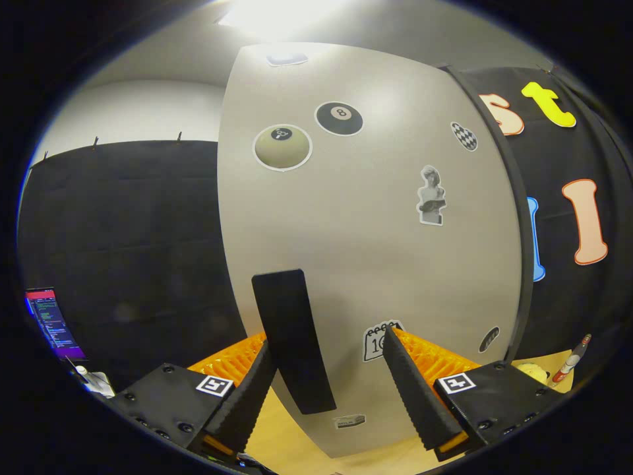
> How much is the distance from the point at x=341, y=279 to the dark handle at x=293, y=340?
approximately 5.7 cm
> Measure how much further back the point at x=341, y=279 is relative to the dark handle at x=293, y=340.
approximately 3.0 cm
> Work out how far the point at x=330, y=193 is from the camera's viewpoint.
approximately 15.0 cm
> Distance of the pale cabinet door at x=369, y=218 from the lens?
approximately 15.6 cm
